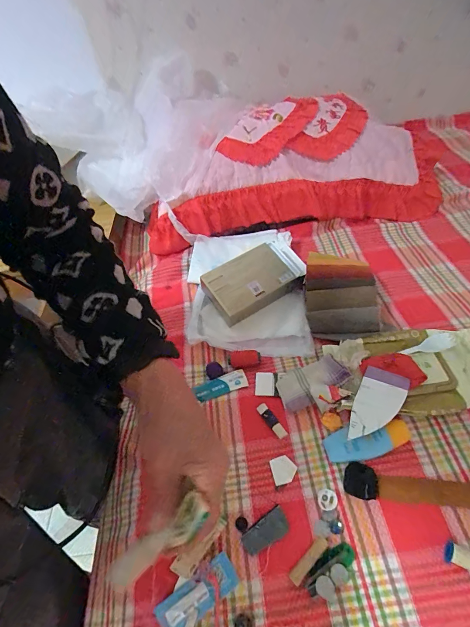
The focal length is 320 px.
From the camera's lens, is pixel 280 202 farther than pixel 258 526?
Yes

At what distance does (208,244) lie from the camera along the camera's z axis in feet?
2.314

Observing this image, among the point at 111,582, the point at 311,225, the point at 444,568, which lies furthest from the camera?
the point at 311,225

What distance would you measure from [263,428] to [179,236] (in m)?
0.442

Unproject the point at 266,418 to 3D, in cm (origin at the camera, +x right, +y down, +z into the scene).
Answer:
(4.6, 15.2, 47.0)

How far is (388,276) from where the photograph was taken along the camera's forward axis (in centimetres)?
65.1

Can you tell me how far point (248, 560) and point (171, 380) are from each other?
0.813 feet

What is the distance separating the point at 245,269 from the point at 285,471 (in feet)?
1.135

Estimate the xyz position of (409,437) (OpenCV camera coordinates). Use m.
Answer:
(0.233, 0.166, 0.433)

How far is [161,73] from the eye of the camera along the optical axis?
0.813m

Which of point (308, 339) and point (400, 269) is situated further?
point (400, 269)

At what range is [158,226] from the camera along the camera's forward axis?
713mm

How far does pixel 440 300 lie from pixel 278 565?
51.6 cm

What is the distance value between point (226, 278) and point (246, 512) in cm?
36.4

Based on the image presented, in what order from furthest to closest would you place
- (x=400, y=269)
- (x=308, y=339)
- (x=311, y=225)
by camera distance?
(x=311, y=225) > (x=400, y=269) > (x=308, y=339)

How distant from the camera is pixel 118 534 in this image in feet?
1.403

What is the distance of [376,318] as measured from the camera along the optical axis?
1.754 feet

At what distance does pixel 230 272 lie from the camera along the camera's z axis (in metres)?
0.598

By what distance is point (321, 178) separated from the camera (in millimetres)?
736

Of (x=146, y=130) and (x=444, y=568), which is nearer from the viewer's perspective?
(x=444, y=568)

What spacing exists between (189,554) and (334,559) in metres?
0.165

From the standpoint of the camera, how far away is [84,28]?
2.479 ft

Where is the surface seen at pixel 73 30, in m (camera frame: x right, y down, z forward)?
(-0.381, -0.667, 0.763)
